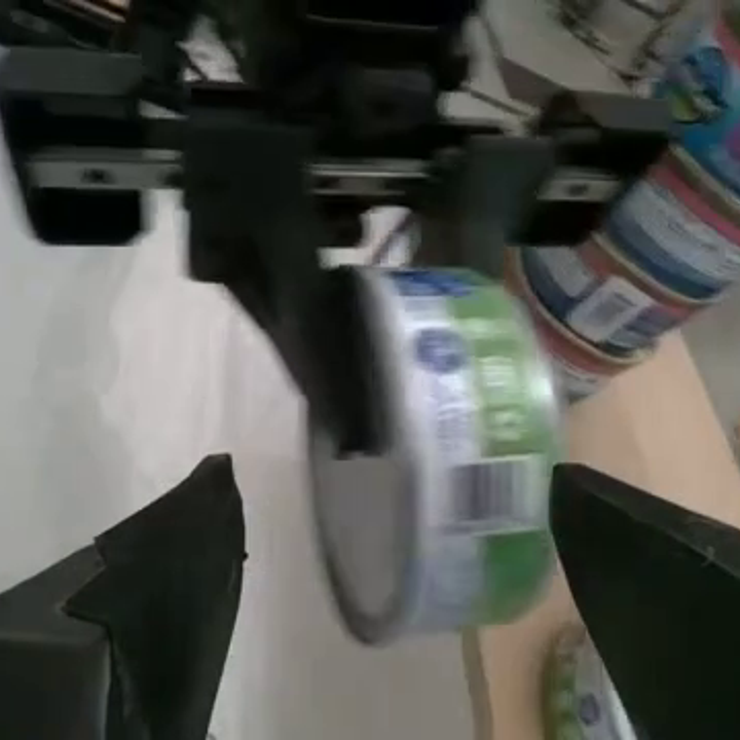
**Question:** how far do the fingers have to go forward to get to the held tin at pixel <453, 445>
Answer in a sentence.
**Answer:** Along where the gripper points, the separation between its tips and the held tin at pixel <453, 445> is 1.0 centimeters.

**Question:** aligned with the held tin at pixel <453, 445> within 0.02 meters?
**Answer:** yes

